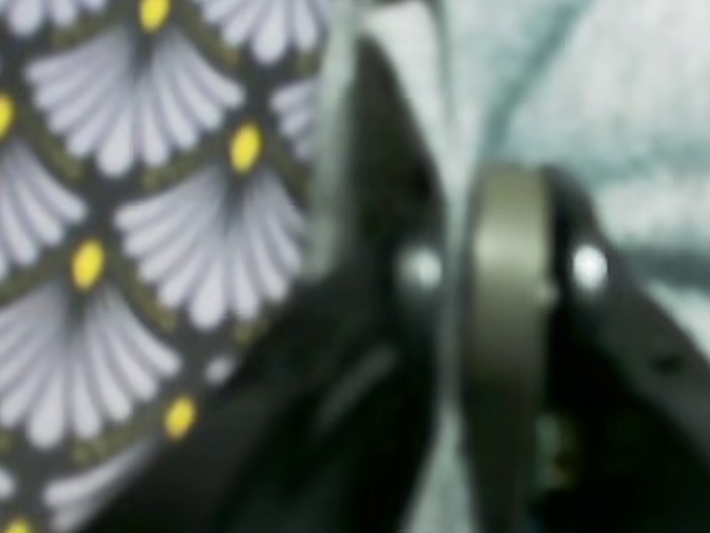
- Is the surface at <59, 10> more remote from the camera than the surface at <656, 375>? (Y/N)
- Y
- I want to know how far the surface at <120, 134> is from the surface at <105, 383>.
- 38 mm
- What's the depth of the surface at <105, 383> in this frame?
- 139 mm
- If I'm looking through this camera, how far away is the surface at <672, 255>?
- 115 mm
